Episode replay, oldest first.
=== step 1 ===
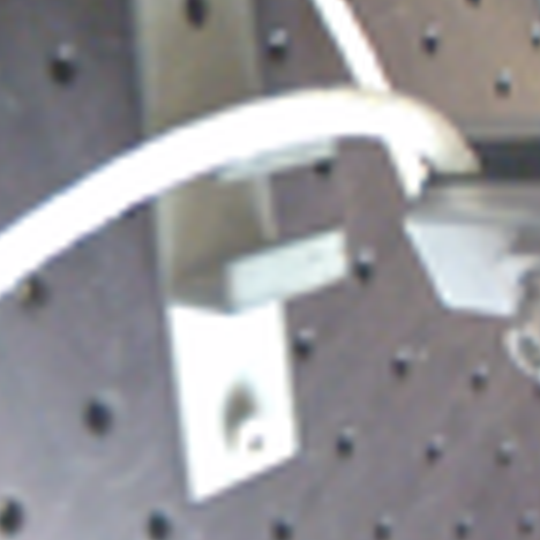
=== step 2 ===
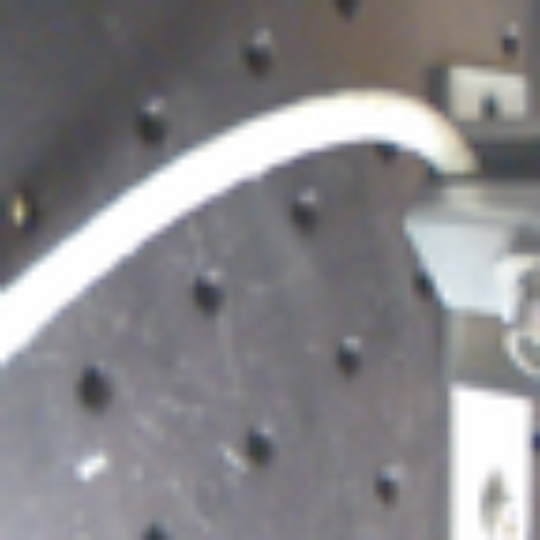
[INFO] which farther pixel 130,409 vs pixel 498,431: pixel 498,431
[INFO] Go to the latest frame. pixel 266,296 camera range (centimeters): 14.9
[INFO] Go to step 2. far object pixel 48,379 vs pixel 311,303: pixel 311,303
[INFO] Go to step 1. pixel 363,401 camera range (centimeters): 20.9
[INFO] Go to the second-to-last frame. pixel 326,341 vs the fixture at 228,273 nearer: fixture at 228,273
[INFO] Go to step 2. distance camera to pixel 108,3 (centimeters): 13.0
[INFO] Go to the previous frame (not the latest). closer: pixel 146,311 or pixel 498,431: pixel 146,311
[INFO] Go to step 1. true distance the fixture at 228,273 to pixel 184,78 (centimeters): 3.9
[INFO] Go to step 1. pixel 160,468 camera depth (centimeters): 17.4
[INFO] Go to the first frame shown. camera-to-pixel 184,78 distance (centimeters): 17.1
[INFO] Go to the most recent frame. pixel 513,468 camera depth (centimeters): 19.1
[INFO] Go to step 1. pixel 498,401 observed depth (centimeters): 24.4
